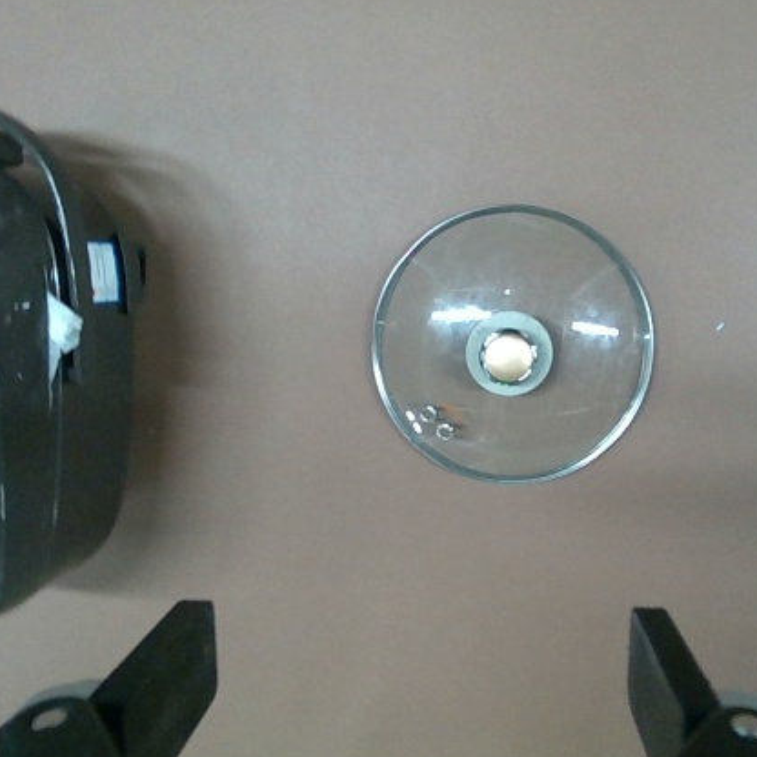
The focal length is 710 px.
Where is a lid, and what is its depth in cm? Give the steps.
Location: (517, 339)
Edges: (373, 344), (654, 344)
Size in pixels = 654 - 373 = 281 px
True size ≈ 24.1 cm
Distance = focal length * true size / size in pixels = 710 * 24.1 / 281 = 60.9 cm
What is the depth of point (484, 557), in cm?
63.8
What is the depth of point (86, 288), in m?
0.496
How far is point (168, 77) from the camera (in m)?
0.596
